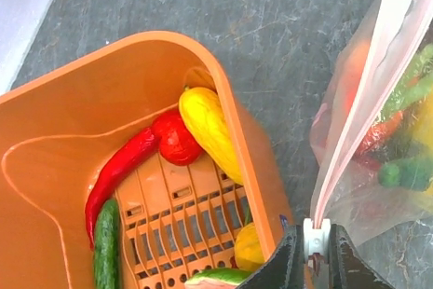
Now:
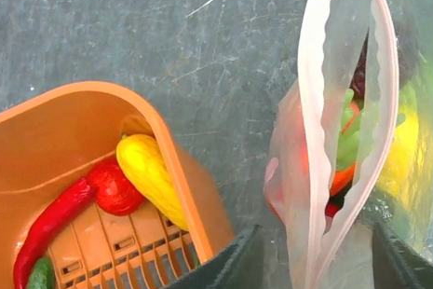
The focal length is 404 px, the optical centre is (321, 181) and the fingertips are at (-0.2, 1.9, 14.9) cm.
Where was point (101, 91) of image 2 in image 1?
[168, 41]
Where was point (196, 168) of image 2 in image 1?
[253, 125]
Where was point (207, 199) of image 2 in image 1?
[261, 155]
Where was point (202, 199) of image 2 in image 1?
[257, 155]
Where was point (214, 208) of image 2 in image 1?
[268, 165]
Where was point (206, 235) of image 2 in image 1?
[258, 188]
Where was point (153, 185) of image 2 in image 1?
[211, 137]
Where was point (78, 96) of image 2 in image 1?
[148, 45]
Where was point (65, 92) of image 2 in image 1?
[136, 41]
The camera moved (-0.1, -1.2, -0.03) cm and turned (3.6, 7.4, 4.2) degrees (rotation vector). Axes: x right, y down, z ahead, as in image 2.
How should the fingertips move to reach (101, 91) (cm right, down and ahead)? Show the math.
Same point in image 1: (168, 41)
Lens distortion: small
Corrected for the turn = (168, 41) rotated by (-3.6, -7.4, -4.2) degrees = (99, 75)
Parallax in y = 75 - 91 = -16 px
Pixels from centre = 75 - 181 = -106 px
Depth = (focal length × move down - pixels from centre × move ahead) / parallax = (404 × (-1.2) - (-106) × (-0.03)) / (-16) = (-484.8 - 3.18) / (-16) = -487.98 / (-16) = 30.5 cm
Right of the camera ≈ -16.8 cm
Down from the camera ≈ -6.8 cm
From the fingertips = (right, down, depth) - fingertips = (-16.8, -6.8, 30.5) - (-0.2, 1.9, 14.9) = (-16.6, -8.7, 15.6) cm
Between the fingers? no
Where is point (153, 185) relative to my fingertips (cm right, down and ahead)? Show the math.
Same point in image 1: (211, 137)
Lens distortion: small, but the shift is too small to rely on once the turn is undone
Depth by eye ≈ 37.0 cm
Right of the camera ≈ -15.5 cm
Down from the camera ≈ 0.5 cm
From the fingertips = (right, down, depth) - fingertips = (-15.5, 0.5, 37.0) - (-0.2, 1.9, 14.9) = (-15.3, -1.4, 22.1) cm
Between the fingers? no
